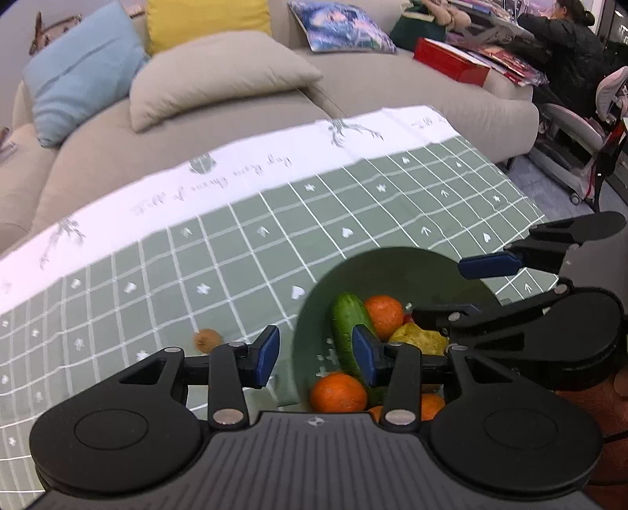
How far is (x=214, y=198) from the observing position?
0.411m

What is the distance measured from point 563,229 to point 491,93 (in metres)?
1.052

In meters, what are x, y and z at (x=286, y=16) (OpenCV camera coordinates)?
(-0.112, -0.944, 0.824)

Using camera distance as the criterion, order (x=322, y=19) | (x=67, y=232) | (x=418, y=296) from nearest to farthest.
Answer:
(x=418, y=296)
(x=67, y=232)
(x=322, y=19)

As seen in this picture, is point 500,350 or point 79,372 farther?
point 79,372

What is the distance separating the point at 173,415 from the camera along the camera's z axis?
0.178ft

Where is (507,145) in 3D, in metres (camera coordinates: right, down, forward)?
(0.733, -0.445, 0.875)

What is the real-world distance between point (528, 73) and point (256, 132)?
1.133 meters

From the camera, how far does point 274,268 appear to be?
0.342 m

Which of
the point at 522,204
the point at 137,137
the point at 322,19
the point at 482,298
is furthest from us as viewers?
the point at 322,19

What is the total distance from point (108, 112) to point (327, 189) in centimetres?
72.8

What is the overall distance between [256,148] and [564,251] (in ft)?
1.579

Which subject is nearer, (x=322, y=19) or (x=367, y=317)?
(x=367, y=317)

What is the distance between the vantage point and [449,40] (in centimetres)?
93.8

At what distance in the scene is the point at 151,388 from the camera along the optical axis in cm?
6.4

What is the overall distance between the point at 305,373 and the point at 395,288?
0.429 ft

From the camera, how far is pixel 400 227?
38.4cm

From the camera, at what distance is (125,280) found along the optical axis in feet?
1.068

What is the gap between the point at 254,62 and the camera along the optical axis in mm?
556

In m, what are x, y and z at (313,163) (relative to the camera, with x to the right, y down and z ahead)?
(-0.003, -0.162, 0.463)

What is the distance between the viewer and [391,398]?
0.070 meters

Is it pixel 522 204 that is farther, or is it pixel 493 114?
pixel 493 114

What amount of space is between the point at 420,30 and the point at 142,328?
1292 millimetres
